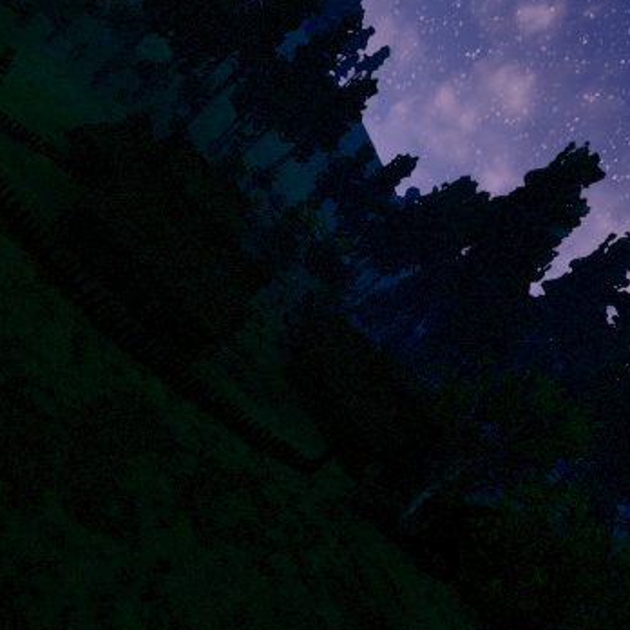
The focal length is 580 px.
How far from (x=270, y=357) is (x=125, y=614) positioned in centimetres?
4097

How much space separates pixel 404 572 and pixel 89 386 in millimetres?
27360

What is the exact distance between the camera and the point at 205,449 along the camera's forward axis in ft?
91.2

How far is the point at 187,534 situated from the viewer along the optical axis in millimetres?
21656

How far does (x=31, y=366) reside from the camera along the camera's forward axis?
66.4 ft

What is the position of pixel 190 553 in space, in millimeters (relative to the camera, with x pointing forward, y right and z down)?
(21055, -4503, 8406)

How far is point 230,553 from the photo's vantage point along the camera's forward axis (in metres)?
23.1

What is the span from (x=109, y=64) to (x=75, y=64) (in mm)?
5100

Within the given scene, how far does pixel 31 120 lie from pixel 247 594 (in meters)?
40.8

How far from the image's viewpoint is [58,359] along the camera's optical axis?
22024mm

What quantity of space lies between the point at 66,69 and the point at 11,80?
2132 cm

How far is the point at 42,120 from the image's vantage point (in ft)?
157

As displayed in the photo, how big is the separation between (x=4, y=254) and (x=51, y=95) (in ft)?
132

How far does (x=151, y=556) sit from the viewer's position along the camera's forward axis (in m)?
19.3

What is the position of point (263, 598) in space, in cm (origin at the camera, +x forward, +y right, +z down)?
(2243, -203, 1054)

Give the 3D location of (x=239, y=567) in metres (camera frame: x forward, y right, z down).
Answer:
(22.85, -2.98, 9.62)

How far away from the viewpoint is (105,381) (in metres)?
23.9

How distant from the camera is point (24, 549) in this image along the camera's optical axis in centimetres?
1521
